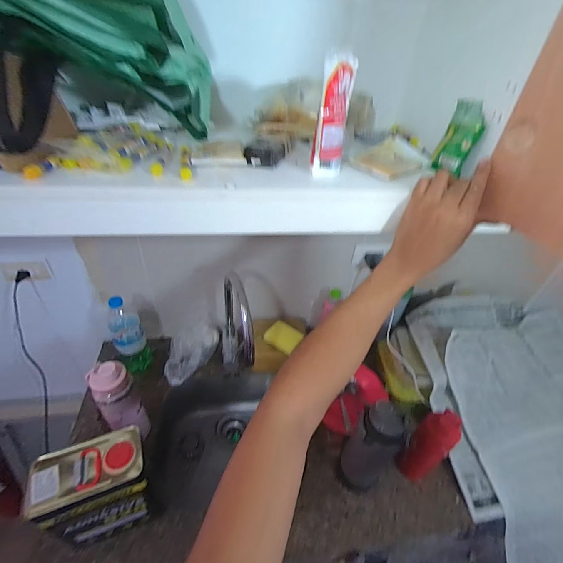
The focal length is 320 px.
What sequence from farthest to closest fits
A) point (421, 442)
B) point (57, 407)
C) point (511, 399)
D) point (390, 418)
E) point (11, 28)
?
point (57, 407) > point (511, 399) > point (421, 442) > point (390, 418) > point (11, 28)

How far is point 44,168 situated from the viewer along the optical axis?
37.5 centimetres

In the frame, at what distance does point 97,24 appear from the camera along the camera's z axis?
0.392 m

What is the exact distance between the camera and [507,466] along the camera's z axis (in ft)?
2.402

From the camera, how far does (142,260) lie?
31.66 inches

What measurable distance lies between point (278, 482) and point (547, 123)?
1.565 feet

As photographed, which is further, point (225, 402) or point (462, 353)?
point (225, 402)

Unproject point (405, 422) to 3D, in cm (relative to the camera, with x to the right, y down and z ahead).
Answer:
(22.6, 25.7, 57.4)

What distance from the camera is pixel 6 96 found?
317mm

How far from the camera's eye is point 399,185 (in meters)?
0.444

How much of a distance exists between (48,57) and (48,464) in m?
0.589

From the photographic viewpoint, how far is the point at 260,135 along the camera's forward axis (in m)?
0.494

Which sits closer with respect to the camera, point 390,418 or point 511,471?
point 390,418

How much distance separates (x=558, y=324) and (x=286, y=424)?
43.70 inches

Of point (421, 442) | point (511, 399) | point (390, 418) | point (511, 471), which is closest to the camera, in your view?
point (390, 418)

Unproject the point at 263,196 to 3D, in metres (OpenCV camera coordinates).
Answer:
(-0.024, -0.113, 0.420)

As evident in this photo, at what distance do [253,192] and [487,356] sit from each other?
83.6 cm

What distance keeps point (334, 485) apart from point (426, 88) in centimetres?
86.0

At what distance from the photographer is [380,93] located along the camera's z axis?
2.062ft

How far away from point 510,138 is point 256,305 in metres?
0.682

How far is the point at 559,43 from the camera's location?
32.2 cm

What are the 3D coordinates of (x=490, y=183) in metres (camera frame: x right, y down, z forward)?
(0.272, -0.127, 0.409)

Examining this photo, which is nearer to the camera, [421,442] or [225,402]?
[421,442]
